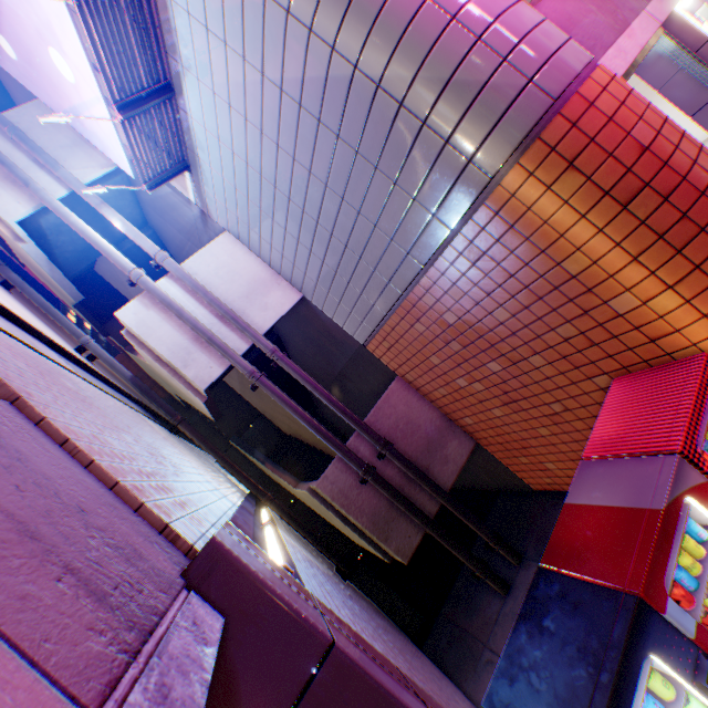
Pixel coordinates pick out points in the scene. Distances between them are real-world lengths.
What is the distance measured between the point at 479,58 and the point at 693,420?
3.48m

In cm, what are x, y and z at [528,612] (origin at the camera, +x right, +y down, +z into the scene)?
(139, 206, 282)

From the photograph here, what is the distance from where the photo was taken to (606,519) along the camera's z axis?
2818 mm

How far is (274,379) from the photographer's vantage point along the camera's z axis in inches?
414

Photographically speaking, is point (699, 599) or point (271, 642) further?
point (699, 599)

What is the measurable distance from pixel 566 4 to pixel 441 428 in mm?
6100

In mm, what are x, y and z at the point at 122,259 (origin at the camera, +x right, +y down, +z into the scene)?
(-4010, -1637, 6125)

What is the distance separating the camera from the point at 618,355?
3.76 metres

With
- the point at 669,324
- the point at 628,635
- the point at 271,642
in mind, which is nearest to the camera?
the point at 271,642

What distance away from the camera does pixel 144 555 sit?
1156 mm

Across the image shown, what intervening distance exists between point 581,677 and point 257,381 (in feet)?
16.9

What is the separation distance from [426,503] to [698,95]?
712 cm

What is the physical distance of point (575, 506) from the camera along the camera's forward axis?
3.17 m

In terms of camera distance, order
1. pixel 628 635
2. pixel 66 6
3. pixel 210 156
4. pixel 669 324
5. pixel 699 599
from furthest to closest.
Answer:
pixel 210 156 > pixel 66 6 > pixel 669 324 > pixel 699 599 > pixel 628 635

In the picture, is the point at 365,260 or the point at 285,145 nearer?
the point at 285,145

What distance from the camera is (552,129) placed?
117 inches

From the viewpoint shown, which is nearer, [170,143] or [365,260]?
[365,260]

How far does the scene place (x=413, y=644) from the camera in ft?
21.1

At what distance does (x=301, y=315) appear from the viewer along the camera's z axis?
804cm

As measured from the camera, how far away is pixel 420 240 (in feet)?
14.1

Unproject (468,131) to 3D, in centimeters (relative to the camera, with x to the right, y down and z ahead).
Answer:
(103, -200, 317)

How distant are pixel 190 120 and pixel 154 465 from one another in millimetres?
5365

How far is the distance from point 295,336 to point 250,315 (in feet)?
7.96
